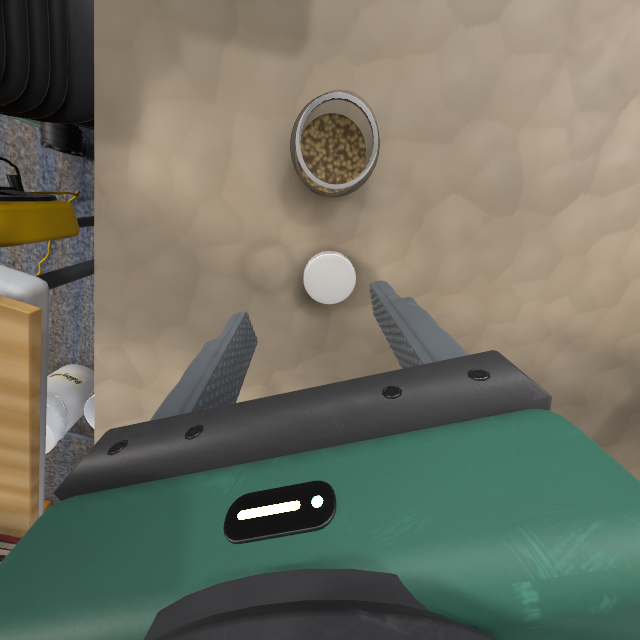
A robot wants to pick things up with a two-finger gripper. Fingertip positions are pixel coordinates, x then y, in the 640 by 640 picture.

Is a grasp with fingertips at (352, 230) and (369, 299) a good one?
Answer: No

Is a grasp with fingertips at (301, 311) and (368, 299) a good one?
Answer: No

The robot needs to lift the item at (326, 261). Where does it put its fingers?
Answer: [[293, 283], [364, 269]]

